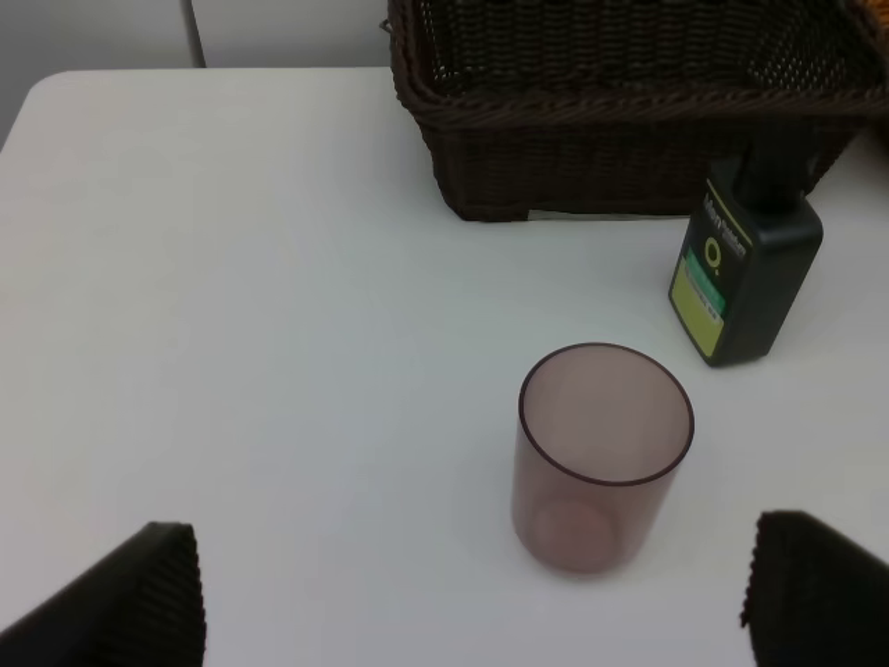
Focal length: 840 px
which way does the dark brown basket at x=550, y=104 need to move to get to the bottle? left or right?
right
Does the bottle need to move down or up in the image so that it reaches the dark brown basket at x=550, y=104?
up
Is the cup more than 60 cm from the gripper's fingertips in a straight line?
nope
